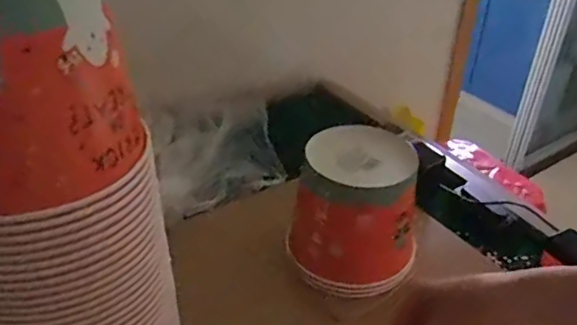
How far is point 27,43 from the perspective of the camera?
318 mm

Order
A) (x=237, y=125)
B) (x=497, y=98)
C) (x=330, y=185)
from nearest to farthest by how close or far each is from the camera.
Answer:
(x=330, y=185) < (x=237, y=125) < (x=497, y=98)

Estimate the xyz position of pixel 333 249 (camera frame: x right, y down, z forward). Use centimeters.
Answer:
(5.3, 10.1, 61.6)

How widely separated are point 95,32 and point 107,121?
5.5 centimetres

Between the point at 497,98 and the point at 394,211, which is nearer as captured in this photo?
the point at 394,211

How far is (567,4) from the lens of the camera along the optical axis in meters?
1.809

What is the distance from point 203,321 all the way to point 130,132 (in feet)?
1.194

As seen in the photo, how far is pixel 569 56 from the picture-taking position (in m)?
1.926

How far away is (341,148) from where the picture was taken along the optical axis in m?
0.627

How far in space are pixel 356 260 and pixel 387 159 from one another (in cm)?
12.2

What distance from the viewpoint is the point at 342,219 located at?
0.598 metres

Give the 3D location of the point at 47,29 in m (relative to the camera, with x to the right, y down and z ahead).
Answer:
(-0.127, -0.069, 0.318)

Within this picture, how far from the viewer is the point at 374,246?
24.12 inches

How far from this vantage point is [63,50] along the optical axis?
12.70 inches

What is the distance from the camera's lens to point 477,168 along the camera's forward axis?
118.9 centimetres

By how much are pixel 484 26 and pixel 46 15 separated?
7.698ft

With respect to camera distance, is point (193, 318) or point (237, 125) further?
point (237, 125)

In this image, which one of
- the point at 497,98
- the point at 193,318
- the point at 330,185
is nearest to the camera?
the point at 330,185

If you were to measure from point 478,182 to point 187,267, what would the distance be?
46.1cm

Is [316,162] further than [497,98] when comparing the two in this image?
No

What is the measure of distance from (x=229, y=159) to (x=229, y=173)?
20 mm

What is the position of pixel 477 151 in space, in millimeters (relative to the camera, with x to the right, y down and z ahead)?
(424, -23, 1179)

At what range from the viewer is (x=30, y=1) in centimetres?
30.7
